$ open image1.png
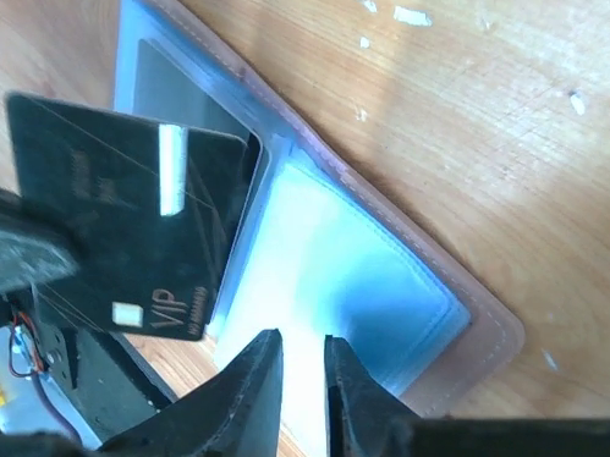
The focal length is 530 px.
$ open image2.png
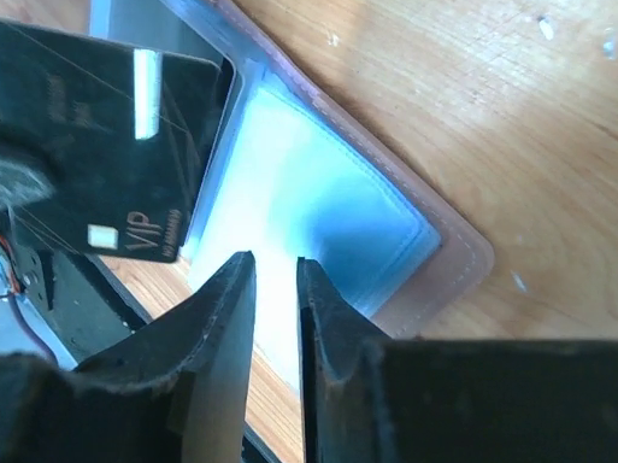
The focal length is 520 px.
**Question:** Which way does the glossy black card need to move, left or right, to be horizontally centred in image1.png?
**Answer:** Right

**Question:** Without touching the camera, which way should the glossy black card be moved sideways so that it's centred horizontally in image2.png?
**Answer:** Right

